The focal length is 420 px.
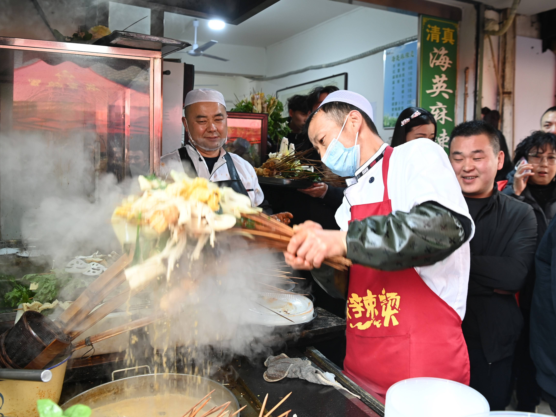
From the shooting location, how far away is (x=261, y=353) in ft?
6.81

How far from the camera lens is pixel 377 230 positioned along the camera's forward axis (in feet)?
4.80

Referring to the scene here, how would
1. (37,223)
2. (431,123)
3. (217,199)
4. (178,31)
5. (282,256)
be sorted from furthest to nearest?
(178,31)
(431,123)
(282,256)
(37,223)
(217,199)

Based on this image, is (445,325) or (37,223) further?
(37,223)

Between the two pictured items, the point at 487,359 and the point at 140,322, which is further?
the point at 487,359

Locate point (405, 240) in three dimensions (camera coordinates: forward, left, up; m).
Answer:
(1.42, -0.43, -0.11)

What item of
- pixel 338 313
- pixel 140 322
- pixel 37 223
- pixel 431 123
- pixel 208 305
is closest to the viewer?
pixel 140 322

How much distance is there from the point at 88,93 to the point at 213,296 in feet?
4.65

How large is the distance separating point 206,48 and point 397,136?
5363 mm

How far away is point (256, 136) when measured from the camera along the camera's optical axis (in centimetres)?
470

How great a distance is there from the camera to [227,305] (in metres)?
2.20

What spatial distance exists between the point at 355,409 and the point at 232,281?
33.4 inches

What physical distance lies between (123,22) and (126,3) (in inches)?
48.9

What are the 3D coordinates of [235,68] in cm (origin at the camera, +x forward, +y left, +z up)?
(998, 100, 331)

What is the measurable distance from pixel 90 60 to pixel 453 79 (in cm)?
398

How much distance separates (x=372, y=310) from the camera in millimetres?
1880

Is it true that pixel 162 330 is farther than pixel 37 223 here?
No

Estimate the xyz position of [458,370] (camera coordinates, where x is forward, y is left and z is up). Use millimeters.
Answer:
(1792, -762, -686)

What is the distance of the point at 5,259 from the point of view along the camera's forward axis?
8.10ft

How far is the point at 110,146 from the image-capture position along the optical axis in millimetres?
2535

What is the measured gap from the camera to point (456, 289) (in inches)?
69.6

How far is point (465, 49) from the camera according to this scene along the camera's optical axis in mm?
4880

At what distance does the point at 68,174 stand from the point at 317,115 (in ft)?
5.14
